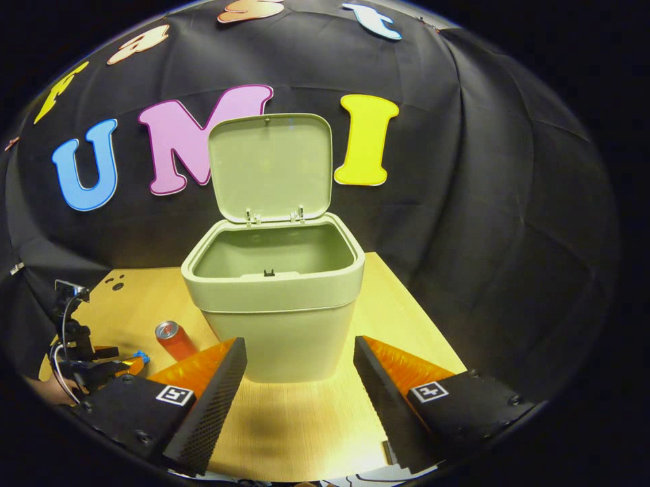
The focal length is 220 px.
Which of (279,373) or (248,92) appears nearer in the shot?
(279,373)

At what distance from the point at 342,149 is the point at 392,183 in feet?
0.637

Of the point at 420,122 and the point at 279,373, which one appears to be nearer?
the point at 279,373

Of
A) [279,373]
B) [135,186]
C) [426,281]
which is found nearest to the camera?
[279,373]

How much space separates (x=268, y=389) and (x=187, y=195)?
566 millimetres

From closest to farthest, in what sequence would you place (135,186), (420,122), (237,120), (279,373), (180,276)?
(237,120)
(279,373)
(135,186)
(420,122)
(180,276)

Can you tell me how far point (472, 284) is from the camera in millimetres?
599

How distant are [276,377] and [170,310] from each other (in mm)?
406

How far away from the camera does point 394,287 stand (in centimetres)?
59.9

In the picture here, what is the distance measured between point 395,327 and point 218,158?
20.86 inches

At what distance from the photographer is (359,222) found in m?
0.684

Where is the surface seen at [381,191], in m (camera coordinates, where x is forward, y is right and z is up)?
(0.623, 0.173, 0.178)

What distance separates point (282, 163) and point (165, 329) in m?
0.399

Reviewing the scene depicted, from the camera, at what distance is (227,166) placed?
0.299m

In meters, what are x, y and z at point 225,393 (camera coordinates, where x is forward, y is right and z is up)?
(0.074, -0.047, -0.085)

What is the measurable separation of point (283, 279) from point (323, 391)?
28.3 cm

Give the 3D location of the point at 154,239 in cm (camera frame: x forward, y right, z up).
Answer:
(55.1, -55.4, 2.3)

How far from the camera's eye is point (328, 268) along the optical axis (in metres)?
0.411

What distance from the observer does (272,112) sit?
42.3 cm

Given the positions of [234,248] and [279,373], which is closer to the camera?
[279,373]

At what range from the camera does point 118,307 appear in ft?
1.410

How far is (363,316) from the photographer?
0.491 meters

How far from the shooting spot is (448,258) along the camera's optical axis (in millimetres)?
683
